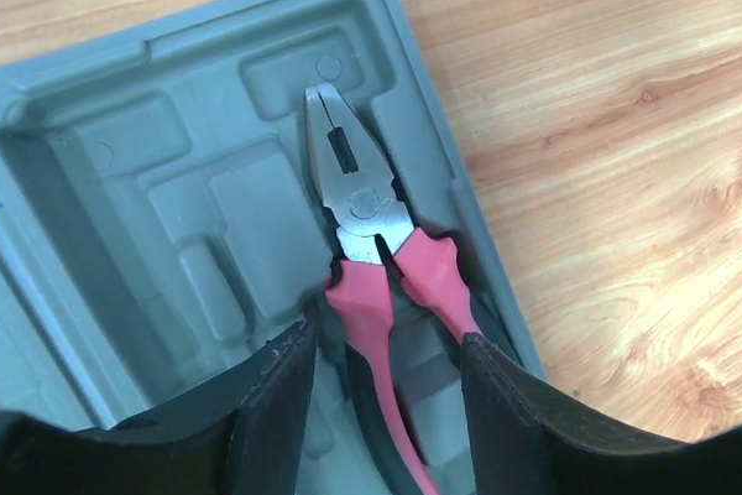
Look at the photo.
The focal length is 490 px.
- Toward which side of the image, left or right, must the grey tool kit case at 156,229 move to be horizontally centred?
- Right.
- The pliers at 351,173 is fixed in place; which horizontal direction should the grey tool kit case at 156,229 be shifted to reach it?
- Right.
